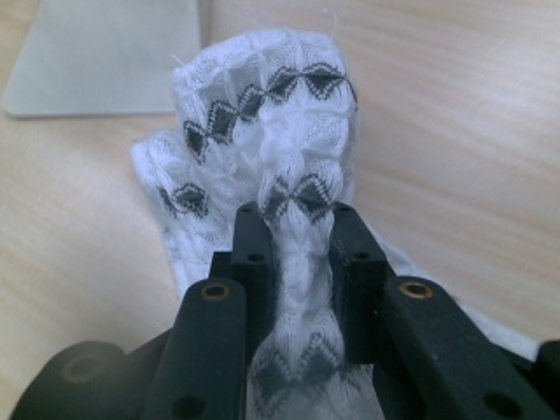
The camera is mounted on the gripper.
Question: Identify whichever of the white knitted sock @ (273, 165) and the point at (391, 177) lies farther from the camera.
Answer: The point at (391, 177).

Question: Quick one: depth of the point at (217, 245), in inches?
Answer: 4.0 inches.

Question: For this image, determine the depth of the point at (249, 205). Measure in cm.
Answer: 9.7 centimetres.

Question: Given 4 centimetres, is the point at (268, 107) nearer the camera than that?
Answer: No.

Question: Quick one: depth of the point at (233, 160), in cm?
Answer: 10.1 centimetres.

